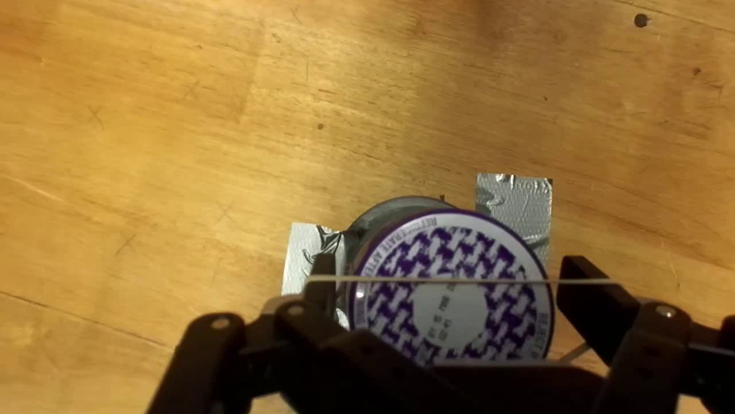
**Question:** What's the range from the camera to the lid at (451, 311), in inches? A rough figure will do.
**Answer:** Approx. 5 inches.

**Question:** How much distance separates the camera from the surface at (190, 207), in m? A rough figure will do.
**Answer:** Approx. 0.27 meters.

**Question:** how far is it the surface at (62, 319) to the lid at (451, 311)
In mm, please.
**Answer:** Approx. 262 millimeters.

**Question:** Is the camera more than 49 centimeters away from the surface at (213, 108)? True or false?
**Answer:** False.

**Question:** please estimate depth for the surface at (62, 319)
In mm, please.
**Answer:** Approx. 269 millimeters.

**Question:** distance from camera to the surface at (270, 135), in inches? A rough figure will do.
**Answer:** Approx. 11 inches.

